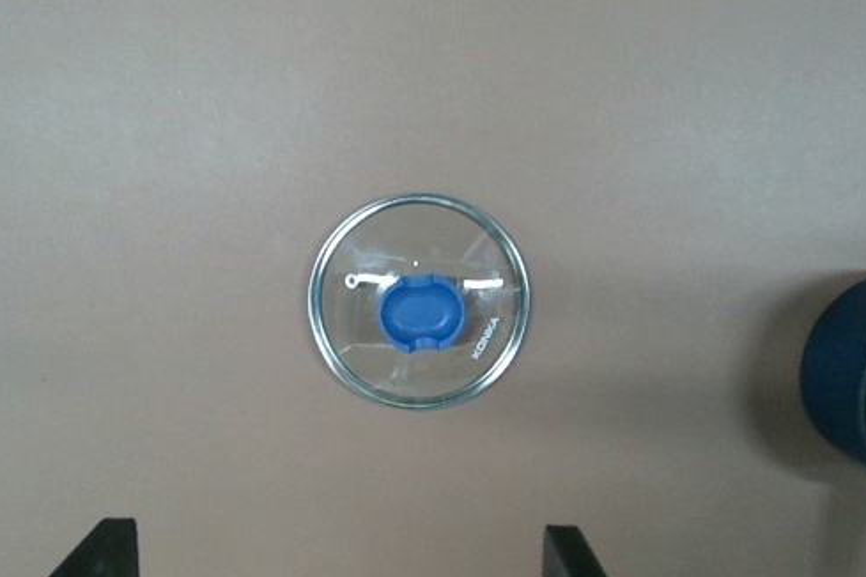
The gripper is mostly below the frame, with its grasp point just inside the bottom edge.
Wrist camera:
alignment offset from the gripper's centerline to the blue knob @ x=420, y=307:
4 centimeters to the right; 3 centimeters up.
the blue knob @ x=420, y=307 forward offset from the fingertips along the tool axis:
33 centimeters.
